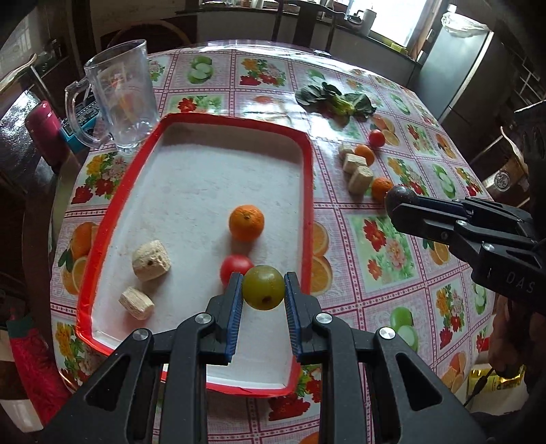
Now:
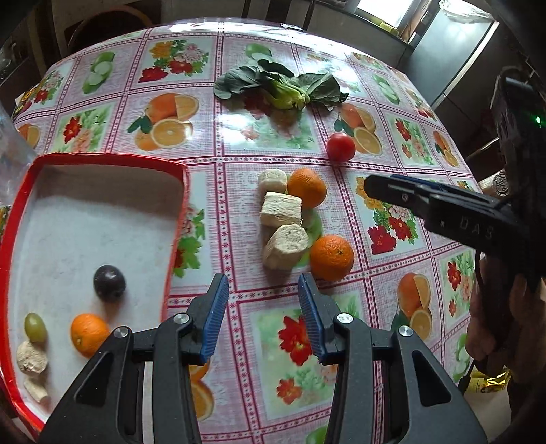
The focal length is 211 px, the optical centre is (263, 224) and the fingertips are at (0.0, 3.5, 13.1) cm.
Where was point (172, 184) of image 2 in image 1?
[292, 145]
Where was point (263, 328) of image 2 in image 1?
[355, 223]
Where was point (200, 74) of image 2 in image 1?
[284, 87]
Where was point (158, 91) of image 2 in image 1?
[257, 93]
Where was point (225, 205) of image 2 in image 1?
[322, 160]
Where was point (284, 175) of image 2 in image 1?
[352, 147]
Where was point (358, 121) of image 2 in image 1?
[384, 126]
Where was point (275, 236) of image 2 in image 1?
[357, 170]
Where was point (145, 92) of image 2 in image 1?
[248, 92]
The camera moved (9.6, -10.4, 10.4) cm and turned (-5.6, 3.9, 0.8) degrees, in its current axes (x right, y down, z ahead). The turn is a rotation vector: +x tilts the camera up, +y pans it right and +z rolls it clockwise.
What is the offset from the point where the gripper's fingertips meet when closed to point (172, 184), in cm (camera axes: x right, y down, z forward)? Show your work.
Same point in image 1: (292, 145)
Lens distortion: too large to triangulate
Depth ≈ 16.1 cm
Right of the camera ≈ -7.5 cm
Down from the camera ≈ -3.3 cm
Offset = (right, down, depth) - fingertips = (-7.5, -3.3, 16.1) - (0.0, 3.5, 13.1) = (-7.5, -6.8, 3.0) cm
Between the fingers? no
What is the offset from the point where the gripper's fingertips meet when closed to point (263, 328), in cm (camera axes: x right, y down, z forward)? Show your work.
Same point in image 1: (355, 223)
Lens distortion: small
With the camera's turn undone = (355, 223) rotated by (5.6, -3.9, -0.8) degrees = (339, 201)
Disparity in y = 201 - 328 = -127 px
Pixels from centre = 201 - 224 = -23 px
Depth = (focal length × move down - pixels from centre × move ahead) / disparity = (211 × (-10.4) - (-23) × 10.4) / (-127) = (-2194.4 - (-239.2)) / (-127) = -1955.2 / (-127) = 15.4 cm
Right of the camera ≈ 0.0 cm
Down from the camera ≈ 8.3 cm
Offset = (right, down, depth) - fingertips = (0.0, 8.3, 15.4) - (0.0, 3.5, 13.1) = (0.0, 4.8, 2.3) cm
Between the fingers? no
